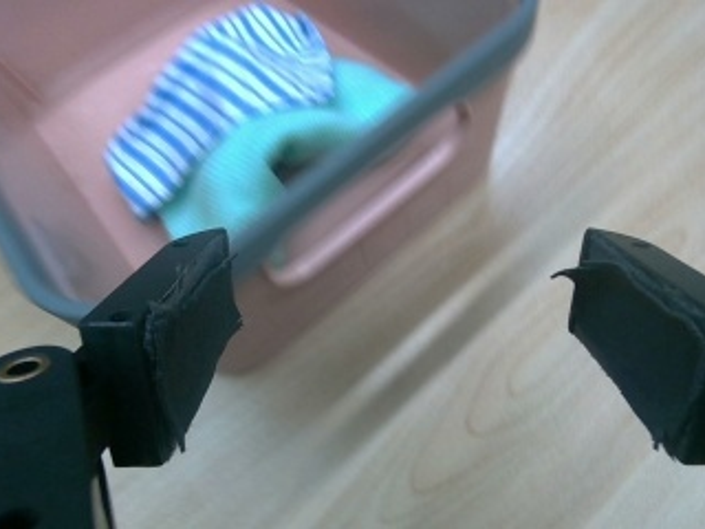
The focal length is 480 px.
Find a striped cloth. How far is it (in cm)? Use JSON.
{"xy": [247, 71], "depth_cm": 20.9}
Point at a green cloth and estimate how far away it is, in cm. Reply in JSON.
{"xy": [232, 188], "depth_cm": 18.6}
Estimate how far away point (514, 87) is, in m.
0.254
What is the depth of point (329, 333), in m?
0.206
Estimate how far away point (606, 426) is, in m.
0.175
